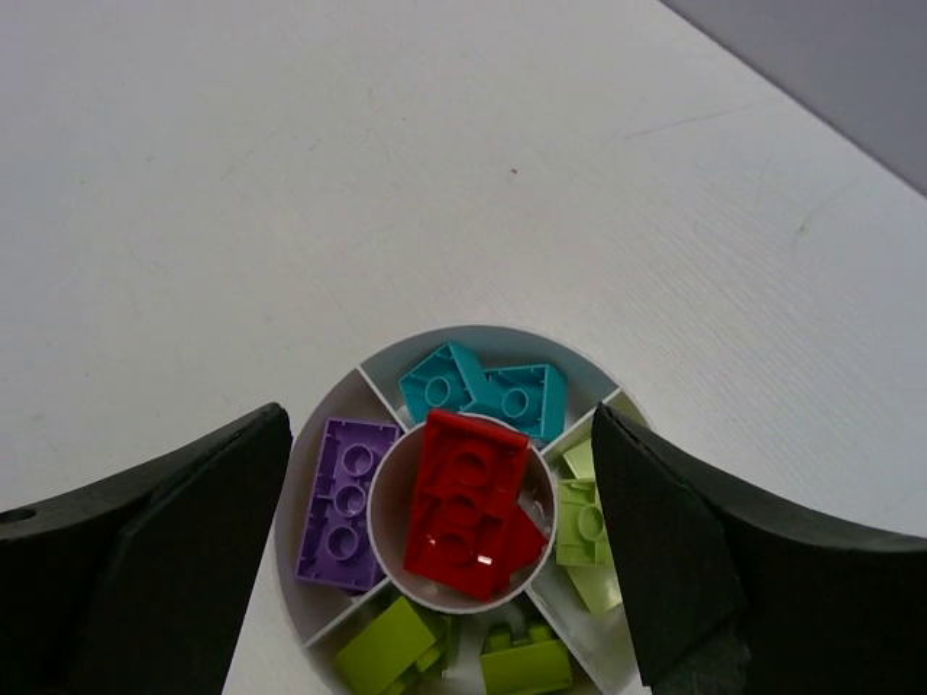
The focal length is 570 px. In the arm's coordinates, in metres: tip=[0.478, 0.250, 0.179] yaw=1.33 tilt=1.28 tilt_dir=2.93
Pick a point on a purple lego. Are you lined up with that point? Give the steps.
Purple lego: at (336, 553)
Where the gripper would land, going straight down: (453, 448)
Gap right in the image ≈ -0.049 m
Gap up in the image ≈ -0.030 m
Image right, in the arm's axes = (cos(yaw), sin(yaw)) = (cos(1.33), sin(1.33)) = (0.238, 0.971)
Image up, in the arm's axes = (-sin(yaw), cos(yaw)) = (-0.971, 0.238)
Move = gap right × image right + gap up × image up = -0.049 × (0.238, 0.971) + (-0.030) × (-0.971, 0.238) = (0.017, -0.055) m
New position = tip + move = (0.478, 0.250) + (0.017, -0.055) = (0.495, 0.195) m
Distance to move = √(0.017² + (-0.055)²) = 0.058 m
Lined up (within 0.02 m)? 0.058 ≥ 0.02, so no
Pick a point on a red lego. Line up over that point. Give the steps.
Red lego: at (474, 459)
Where the gripper would land, going straight down: (453, 448)
Gap right in the image ≈ 0.006 m
Gap up in the image ≈ -0.004 m
Image right, in the arm's axes = (cos(yaw), sin(yaw)) = (cos(1.33), sin(1.33)) = (0.238, 0.971)
Image up, in the arm's axes = (-sin(yaw), cos(yaw)) = (-0.971, 0.238)
Move = gap right × image right + gap up × image up = 0.006 × (0.238, 0.971) + (-0.004) × (-0.971, 0.238) = (0.005, 0.005) m
New position = tip + move = (0.478, 0.250) + (0.005, 0.005) = (0.483, 0.255) m
Distance to move = √(0.005² + 0.005²) = 0.007 m
Lined up before the move (within 0.02 m)? 0.007 < 0.02, so yes
